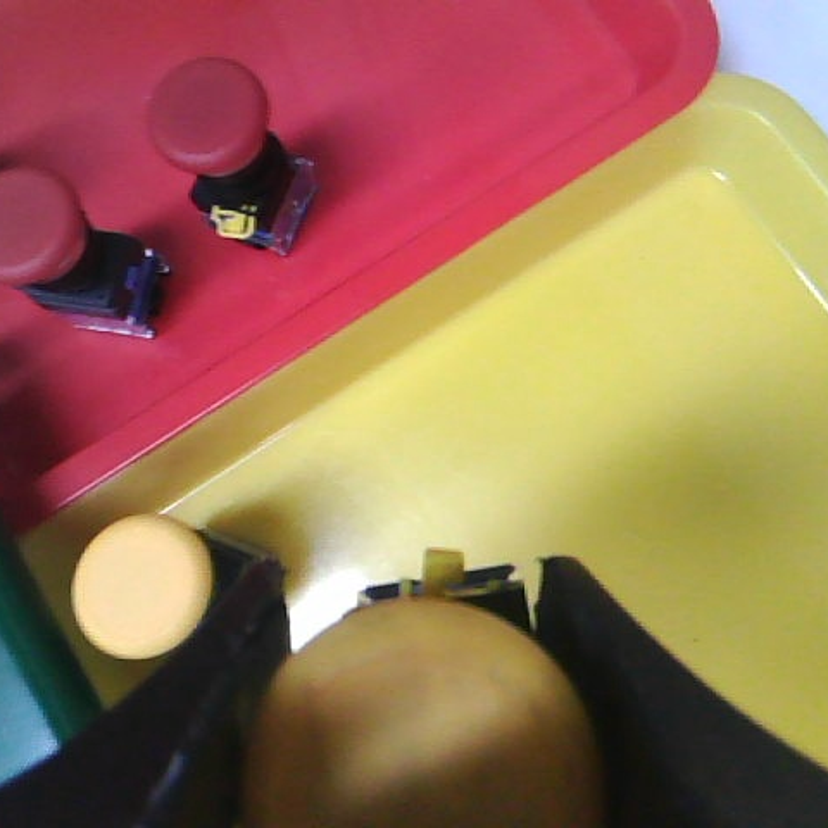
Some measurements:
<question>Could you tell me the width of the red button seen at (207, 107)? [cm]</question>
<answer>3.7</answer>
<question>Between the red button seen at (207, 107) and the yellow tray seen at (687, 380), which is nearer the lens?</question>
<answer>red button</answer>
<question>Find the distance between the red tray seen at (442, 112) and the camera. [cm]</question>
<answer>33.9</answer>
